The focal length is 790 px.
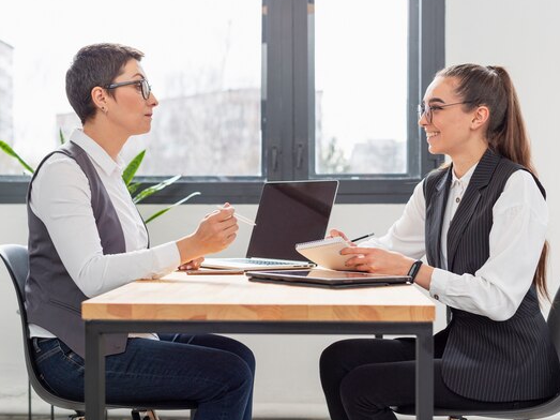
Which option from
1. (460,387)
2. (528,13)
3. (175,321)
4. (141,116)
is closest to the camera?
(175,321)

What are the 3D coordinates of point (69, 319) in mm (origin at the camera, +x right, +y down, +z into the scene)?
(-491, 255, 1862)

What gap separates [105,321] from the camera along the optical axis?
58.6 inches

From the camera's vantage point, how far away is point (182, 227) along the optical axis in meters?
3.36

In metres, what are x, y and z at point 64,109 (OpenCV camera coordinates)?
(-0.94, -0.44, 3.49)

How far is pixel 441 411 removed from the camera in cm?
181

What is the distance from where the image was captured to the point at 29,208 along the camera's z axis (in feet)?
6.38

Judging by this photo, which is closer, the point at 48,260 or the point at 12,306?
the point at 48,260

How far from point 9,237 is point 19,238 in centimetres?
5

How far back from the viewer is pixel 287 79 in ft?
11.0

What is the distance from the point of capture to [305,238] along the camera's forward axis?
7.65ft

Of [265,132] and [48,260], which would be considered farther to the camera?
[265,132]

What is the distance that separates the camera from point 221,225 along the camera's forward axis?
1.84 meters

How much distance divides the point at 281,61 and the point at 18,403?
5.99 feet

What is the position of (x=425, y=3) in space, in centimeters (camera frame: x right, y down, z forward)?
(60, -85, 327)

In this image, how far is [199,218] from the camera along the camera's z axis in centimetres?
336

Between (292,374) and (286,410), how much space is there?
5.9 inches

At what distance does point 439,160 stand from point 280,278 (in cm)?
171

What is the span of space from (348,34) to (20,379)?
2.03 m

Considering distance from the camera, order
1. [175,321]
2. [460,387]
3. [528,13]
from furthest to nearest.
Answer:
[528,13]
[460,387]
[175,321]

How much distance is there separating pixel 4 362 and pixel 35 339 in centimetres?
162

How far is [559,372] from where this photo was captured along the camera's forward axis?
1.90 meters
